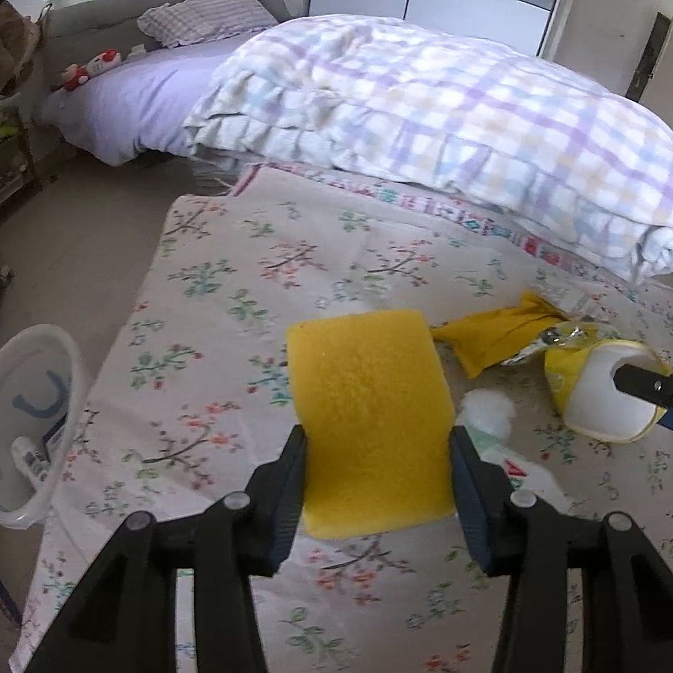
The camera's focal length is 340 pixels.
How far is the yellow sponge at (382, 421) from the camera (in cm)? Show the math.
Actual size: about 5.3 cm
Endpoints: (305, 430), (454, 414)
Size in pixels = sqrt((454 - 305)^2 + (430 - 414)^2) = 150 px
Distance from the camera = focal length * actual size / size in pixels = 340 * 5.3 / 150 = 12.0 cm
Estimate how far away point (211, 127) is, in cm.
35.5
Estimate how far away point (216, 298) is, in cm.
23.5
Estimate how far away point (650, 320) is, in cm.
31.3
